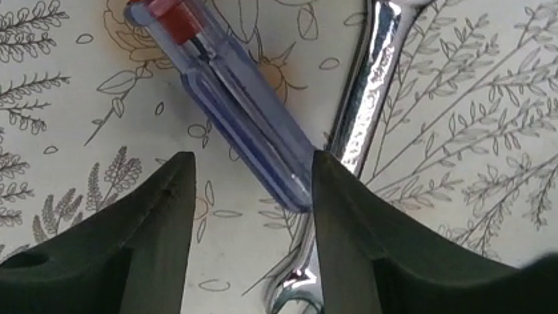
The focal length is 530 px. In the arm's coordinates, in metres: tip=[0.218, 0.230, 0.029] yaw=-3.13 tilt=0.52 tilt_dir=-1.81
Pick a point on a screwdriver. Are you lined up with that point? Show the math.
Screwdriver: pixel (220, 73)
Going straight down, the gripper lands at: (252, 157)
Error right in the picture ≈ -0.009 m
Error up in the picture ≈ 0.026 m
Picture right, in the arm's axes = (cos(yaw), sin(yaw)) = (cos(-3.13), sin(-3.13)) = (-1.000, -0.012)
Picture up, in the arm's axes = (-sin(yaw), cos(yaw)) = (0.012, -1.000)
Move = error right × picture right + error up × picture up = -0.009 × (-1.000, -0.012) + 0.026 × (0.012, -1.000) = (0.009, -0.026) m
Target = tip + move = (0.218, 0.230) + (0.009, -0.026) = (0.227, 0.204) m
Length of the move = √(0.009² + (-0.026)²) = 0.028 m
Lined up (within 0.02 m)? 0.028 ≥ 0.02, so no
